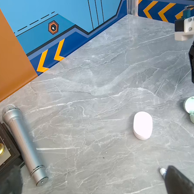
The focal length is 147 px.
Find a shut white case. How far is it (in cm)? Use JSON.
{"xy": [143, 125], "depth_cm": 32.6}
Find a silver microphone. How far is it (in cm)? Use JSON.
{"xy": [23, 142], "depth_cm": 34.6}
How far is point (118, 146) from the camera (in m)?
0.331
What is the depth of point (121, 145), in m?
0.332
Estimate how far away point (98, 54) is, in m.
0.582
